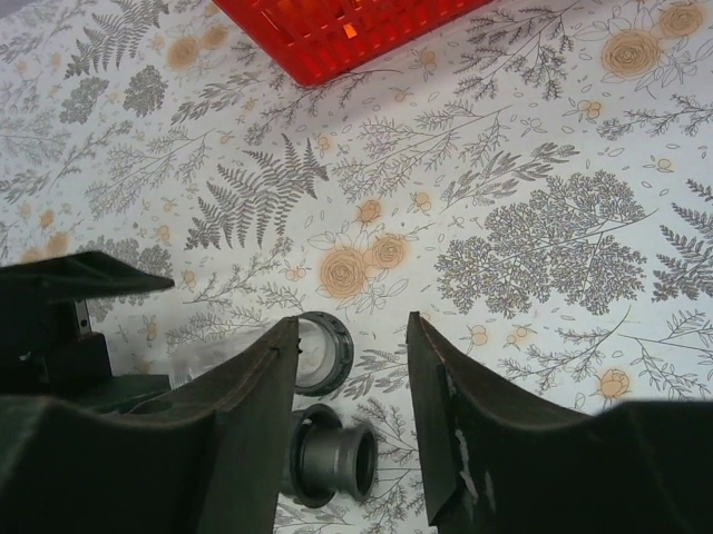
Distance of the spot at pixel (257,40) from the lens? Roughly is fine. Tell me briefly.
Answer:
It's 328 millimetres away.
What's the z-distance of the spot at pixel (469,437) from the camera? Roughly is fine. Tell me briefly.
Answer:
I'd say 71 millimetres.
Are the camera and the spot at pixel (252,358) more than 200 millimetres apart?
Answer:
No.
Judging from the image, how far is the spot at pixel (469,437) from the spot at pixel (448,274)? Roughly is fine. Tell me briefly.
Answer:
About 276 millimetres.
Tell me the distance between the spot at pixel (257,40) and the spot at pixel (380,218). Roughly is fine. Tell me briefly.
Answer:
roughly 165 millimetres
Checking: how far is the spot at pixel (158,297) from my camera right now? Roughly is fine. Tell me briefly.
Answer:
Approximately 418 millimetres.
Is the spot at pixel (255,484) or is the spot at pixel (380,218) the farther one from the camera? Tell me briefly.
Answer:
The spot at pixel (380,218) is more distant.
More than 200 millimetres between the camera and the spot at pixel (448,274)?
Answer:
Yes.
